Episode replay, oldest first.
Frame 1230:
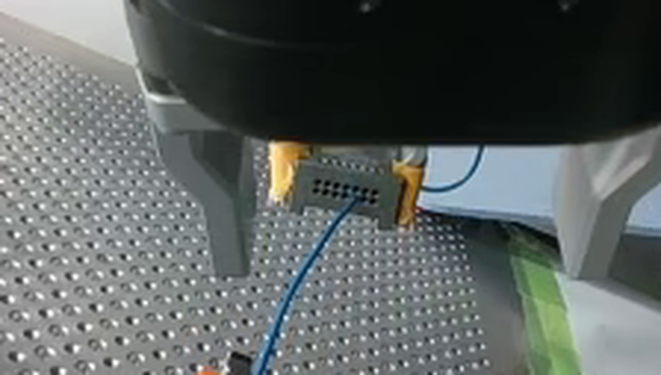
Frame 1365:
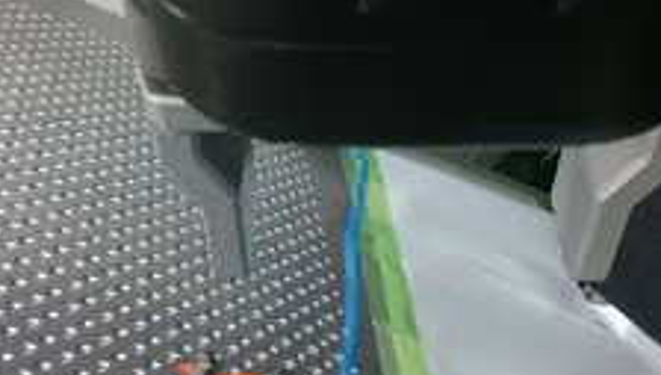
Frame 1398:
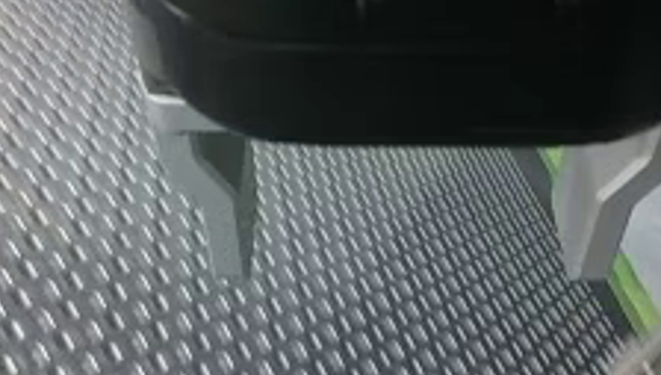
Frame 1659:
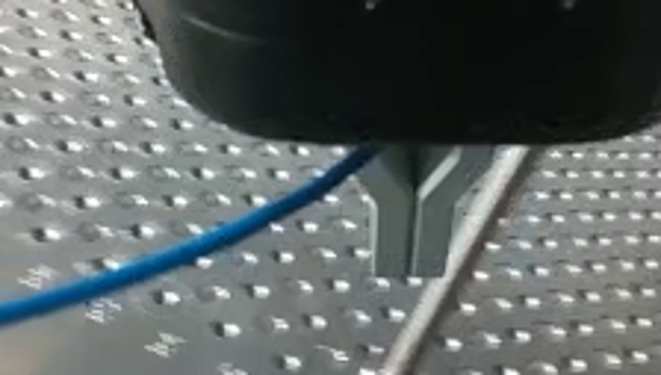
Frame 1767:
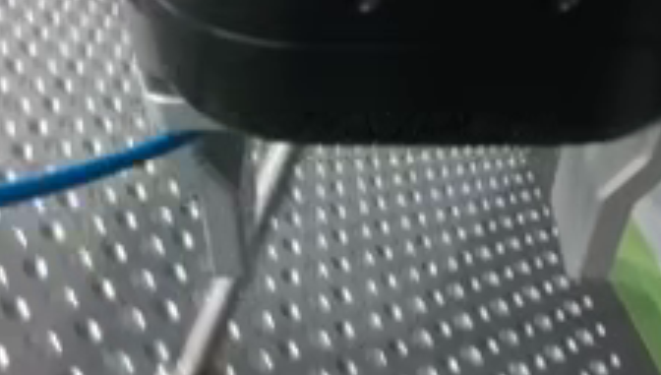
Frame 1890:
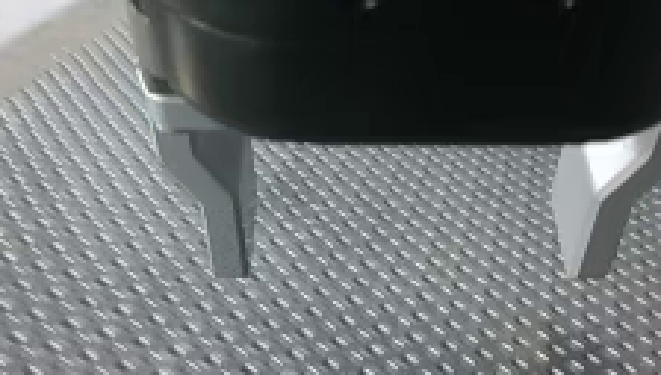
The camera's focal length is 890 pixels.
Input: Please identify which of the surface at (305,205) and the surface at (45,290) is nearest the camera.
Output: surface at (45,290)
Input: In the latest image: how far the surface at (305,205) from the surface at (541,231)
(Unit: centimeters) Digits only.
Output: 16.6
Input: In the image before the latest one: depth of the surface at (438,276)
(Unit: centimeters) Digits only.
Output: 36.1
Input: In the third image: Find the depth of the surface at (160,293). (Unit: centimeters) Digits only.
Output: 42.0
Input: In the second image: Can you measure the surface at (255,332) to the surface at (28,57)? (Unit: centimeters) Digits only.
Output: 31.4
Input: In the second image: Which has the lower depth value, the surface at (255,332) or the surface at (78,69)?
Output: surface at (255,332)
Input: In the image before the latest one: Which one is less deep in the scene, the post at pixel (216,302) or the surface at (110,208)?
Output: post at pixel (216,302)
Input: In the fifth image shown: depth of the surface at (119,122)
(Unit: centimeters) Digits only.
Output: 36.0
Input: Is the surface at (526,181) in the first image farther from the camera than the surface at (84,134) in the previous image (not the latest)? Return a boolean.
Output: True
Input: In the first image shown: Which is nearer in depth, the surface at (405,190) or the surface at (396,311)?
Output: surface at (405,190)
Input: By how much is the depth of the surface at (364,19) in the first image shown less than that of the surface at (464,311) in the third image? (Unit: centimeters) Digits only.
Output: 45.5
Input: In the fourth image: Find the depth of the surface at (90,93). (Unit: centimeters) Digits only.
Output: 32.5
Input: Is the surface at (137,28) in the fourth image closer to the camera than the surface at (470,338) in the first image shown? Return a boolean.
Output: True
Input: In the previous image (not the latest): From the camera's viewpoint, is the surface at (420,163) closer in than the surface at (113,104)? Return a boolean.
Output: False
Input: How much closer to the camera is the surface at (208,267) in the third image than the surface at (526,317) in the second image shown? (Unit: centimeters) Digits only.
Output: 35.3
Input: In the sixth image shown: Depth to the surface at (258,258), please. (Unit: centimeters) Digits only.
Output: 55.8
